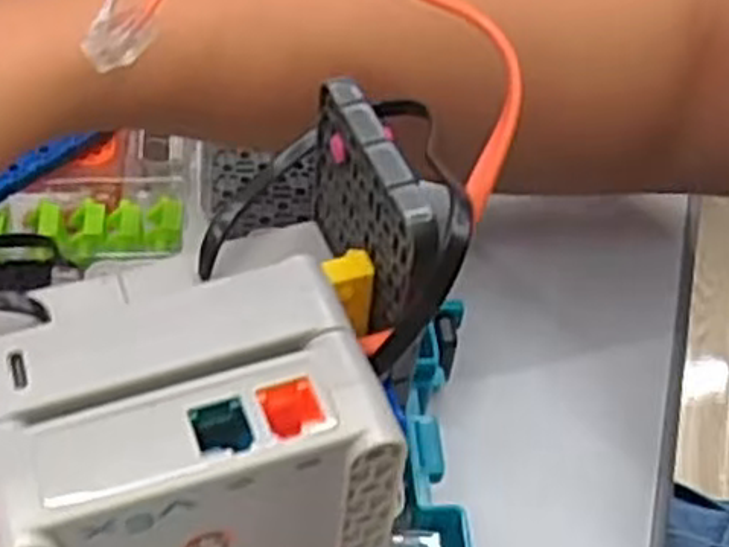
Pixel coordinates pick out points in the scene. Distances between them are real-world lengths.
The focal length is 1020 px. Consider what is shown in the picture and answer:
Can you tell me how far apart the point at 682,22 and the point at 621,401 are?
0.397 ft

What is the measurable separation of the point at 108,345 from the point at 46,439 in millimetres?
23

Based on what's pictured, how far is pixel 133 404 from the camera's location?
7.15 inches

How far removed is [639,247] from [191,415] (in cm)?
24.8

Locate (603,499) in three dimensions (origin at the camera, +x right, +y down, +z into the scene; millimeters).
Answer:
(71, 68, 325)

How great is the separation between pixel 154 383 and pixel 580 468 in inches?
7.26

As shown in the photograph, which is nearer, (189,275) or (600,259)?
(189,275)

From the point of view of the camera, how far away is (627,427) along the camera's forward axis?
342 mm

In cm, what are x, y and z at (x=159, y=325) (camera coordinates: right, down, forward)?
(-4.0, 1.0, 19.3)

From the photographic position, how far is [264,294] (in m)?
0.198

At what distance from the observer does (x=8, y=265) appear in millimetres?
311

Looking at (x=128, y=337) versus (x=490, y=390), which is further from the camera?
(x=490, y=390)

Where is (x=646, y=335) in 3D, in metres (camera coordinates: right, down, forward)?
(0.093, 0.021, 0.360)

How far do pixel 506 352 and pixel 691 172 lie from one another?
0.268 feet

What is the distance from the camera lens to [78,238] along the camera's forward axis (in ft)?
1.066

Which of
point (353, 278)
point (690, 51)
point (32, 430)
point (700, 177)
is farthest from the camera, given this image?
point (700, 177)

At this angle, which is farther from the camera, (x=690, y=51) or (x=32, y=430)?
(x=690, y=51)

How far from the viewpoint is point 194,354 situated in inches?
7.43

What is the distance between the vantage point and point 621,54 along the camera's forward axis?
305 millimetres

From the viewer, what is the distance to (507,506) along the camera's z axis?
1.046 feet

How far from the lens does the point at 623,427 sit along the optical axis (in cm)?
34.2

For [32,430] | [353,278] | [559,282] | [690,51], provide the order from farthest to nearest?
[559,282] → [690,51] → [353,278] → [32,430]

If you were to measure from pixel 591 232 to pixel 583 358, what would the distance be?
0.204 feet
